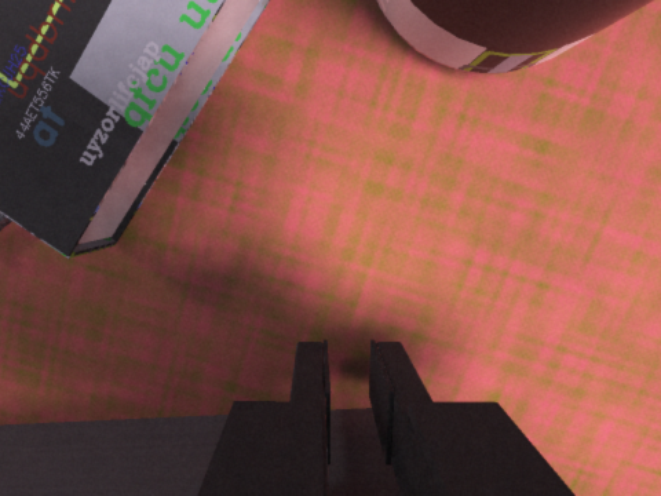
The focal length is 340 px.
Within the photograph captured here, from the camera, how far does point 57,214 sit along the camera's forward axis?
0.083 metres

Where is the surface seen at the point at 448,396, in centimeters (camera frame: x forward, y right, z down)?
(11.8, 4.0, 5.1)

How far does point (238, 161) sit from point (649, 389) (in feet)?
0.508

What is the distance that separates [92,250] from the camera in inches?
3.73

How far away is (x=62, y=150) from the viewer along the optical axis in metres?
0.080

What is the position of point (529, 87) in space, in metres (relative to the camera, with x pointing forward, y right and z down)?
(0.101, 0.057, -0.047)

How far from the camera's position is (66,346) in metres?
0.112

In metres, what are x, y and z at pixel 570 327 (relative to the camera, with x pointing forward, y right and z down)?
(0.115, 0.078, 0.026)

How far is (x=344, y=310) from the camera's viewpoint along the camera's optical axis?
112 mm

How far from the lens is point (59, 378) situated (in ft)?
0.373

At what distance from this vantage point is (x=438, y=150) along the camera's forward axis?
0.104 meters

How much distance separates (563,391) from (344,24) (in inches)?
5.39

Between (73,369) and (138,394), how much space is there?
0.94 inches

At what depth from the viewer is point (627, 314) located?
11.4cm

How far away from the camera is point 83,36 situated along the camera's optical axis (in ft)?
0.249

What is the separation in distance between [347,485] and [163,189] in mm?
99

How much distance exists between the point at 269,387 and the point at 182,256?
0.176 ft
